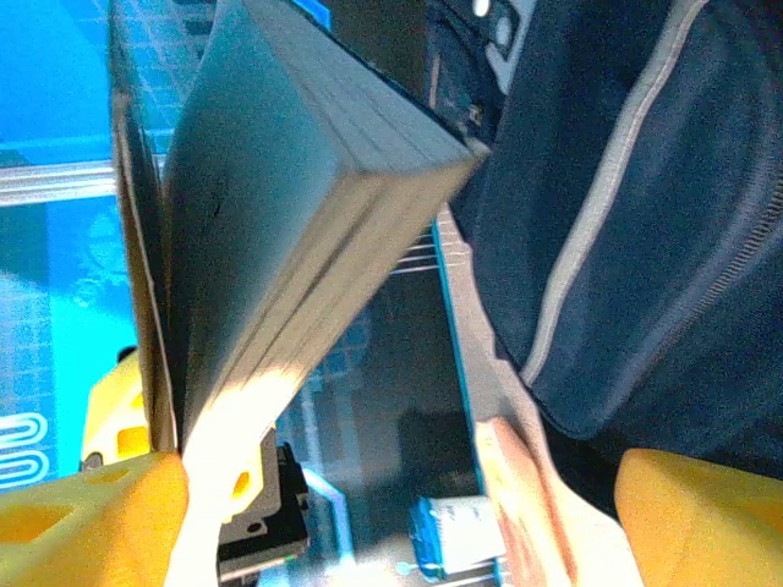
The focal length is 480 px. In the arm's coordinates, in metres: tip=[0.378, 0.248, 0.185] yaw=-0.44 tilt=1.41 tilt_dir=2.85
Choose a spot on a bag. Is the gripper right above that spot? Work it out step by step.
Bag: pixel (636, 220)
Spot straight below the gripper: right of the image
Offset right in the image ≈ -0.088 m
Offset up in the image ≈ 0.005 m
Image right, in the arm's axes = (cos(yaw), sin(yaw)) = (cos(-0.44), sin(-0.44)) = (0.905, -0.426)
Image up, in the arm's axes = (-sin(yaw), cos(yaw)) = (0.426, 0.905)
Move = offset right × image right + offset up × image up = -0.088 × (0.905, -0.426) + 0.005 × (0.426, 0.905) = (-0.078, 0.042) m
New position = tip + move = (0.378, 0.248) + (-0.078, 0.042) = (0.300, 0.290) m
Distance to move = √((-0.078)² + 0.042²) = 0.089 m
Lined up (within 0.02 m)? 0.089 ≥ 0.02, so no
